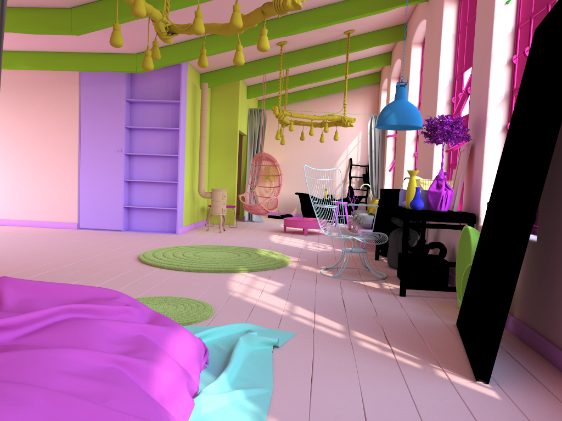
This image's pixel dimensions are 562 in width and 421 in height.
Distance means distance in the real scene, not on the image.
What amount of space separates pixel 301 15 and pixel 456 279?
16.1 ft

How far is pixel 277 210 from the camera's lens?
13944mm

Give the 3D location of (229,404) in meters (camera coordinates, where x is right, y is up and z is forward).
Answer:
(-0.24, -0.87, 2.24)

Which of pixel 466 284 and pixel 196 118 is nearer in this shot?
pixel 466 284

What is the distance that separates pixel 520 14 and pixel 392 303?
9.24ft

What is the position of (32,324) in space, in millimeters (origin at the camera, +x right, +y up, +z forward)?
(-1028, -447, 2010)

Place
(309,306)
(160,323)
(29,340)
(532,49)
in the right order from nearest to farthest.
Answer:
(29,340) < (160,323) < (532,49) < (309,306)

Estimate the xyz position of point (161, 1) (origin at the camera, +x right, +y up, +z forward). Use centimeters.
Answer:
(-137, 246, 556)

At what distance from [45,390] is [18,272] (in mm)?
3900

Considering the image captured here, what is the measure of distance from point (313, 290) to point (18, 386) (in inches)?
133

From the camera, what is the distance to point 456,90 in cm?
630

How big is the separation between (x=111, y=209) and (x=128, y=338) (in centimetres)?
692

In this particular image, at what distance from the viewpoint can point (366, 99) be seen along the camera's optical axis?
13.5 m

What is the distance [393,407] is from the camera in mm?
2292

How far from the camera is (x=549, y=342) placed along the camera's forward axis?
3.03 metres

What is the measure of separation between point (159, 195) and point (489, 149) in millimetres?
6023

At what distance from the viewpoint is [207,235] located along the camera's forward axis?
28.6 feet

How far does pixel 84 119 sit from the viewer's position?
28.2 feet

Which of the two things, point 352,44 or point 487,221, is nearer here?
point 487,221

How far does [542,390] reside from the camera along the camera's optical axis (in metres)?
2.57

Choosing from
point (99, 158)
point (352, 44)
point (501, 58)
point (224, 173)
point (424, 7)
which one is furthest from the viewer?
point (224, 173)

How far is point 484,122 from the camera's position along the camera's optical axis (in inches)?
177

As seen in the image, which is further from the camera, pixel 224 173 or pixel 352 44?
pixel 224 173
